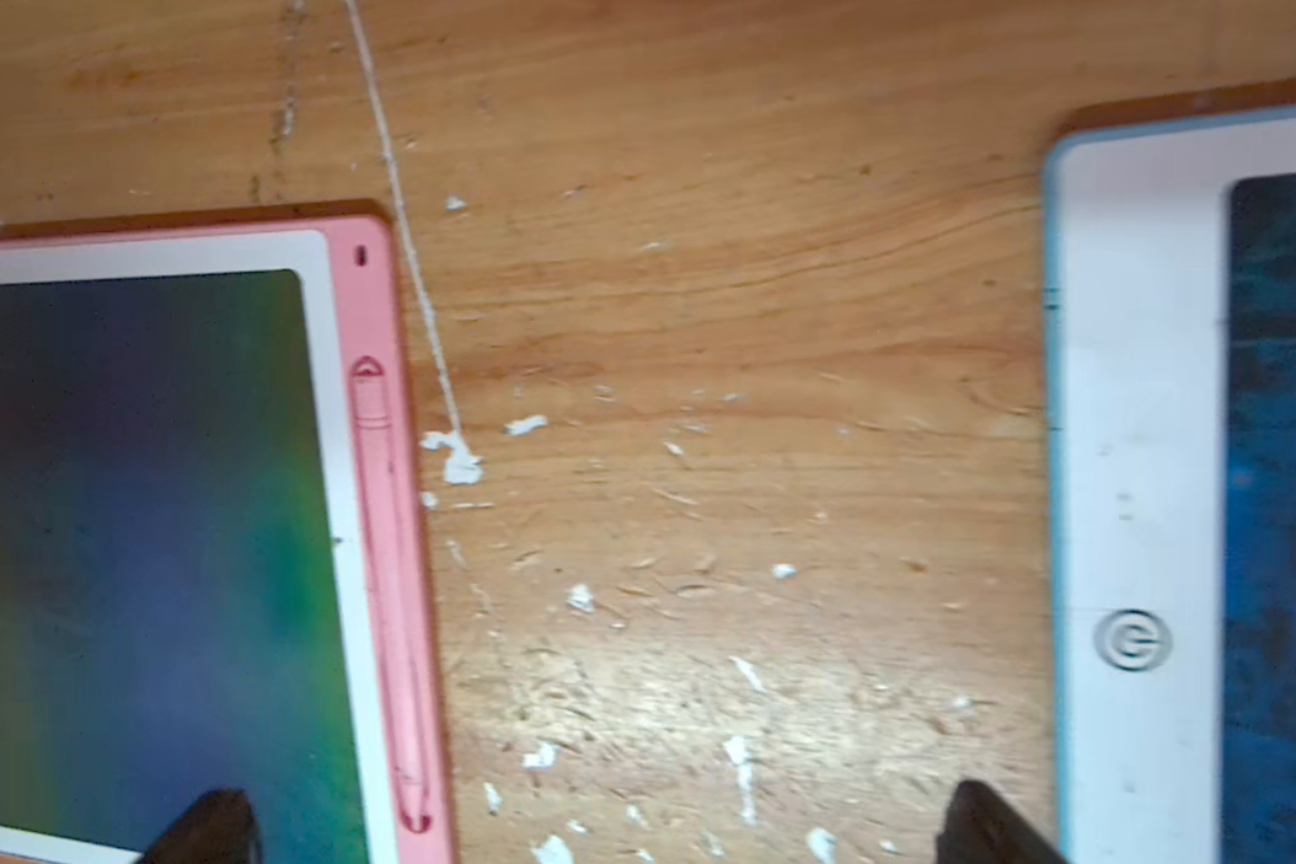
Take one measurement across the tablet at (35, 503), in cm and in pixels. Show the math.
True span ~ 19.2 cm
Edge pixels: (17, 242), (62, 863)
Span in pixels = sqrt((62 - 17)**2 + (863 - 242)**2) = 623 px
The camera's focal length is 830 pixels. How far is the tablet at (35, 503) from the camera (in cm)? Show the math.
Depth = focal length * true span / span in pixels = 830 * 19.2 / 623 = 25.6 cm
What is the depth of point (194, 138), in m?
0.217
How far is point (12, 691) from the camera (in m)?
0.267
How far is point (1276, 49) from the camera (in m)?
0.150
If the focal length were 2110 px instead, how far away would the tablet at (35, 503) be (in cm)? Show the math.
Depth = focal length * true span / span in pixels = 2110 * 19.2 / 623 = 65.0 cm
